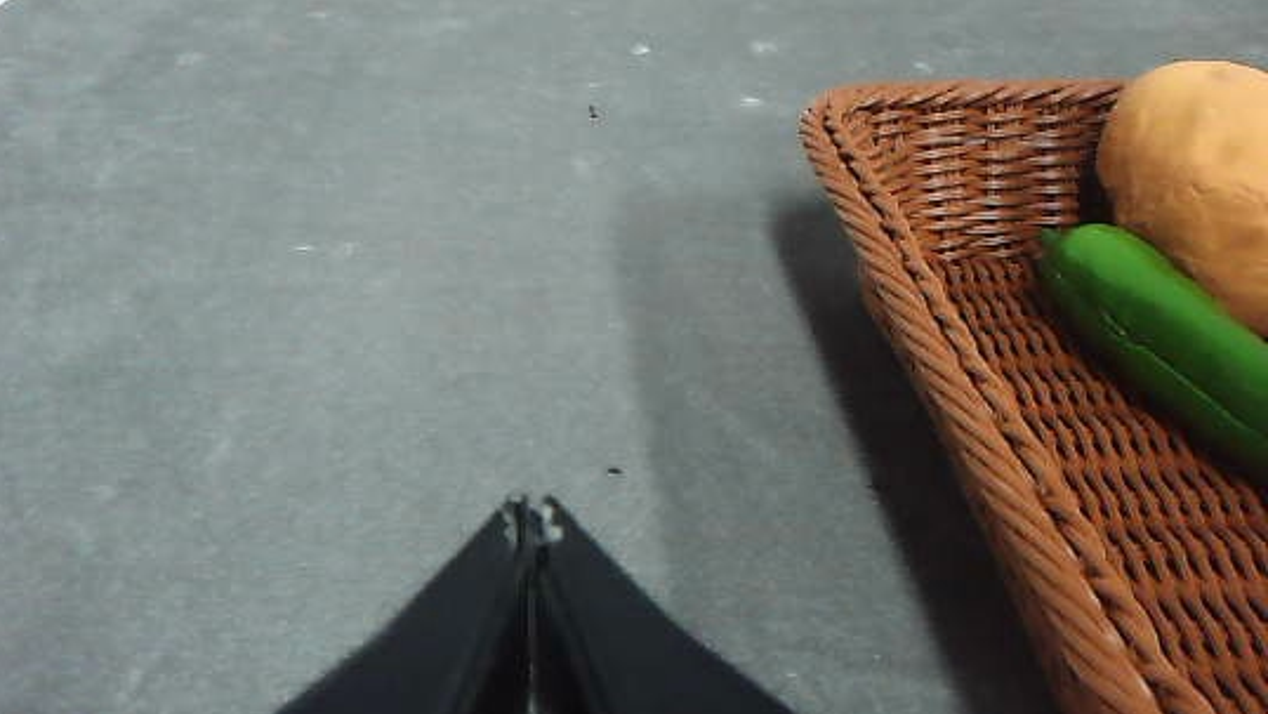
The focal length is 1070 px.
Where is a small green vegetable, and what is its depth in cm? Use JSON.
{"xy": [1163, 328], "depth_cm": 29.9}
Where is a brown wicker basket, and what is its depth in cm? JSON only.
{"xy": [962, 364], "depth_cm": 24.0}
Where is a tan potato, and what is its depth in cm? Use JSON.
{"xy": [1203, 175], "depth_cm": 31.3}
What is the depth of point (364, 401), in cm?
32.8
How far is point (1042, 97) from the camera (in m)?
0.367
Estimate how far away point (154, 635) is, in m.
0.256
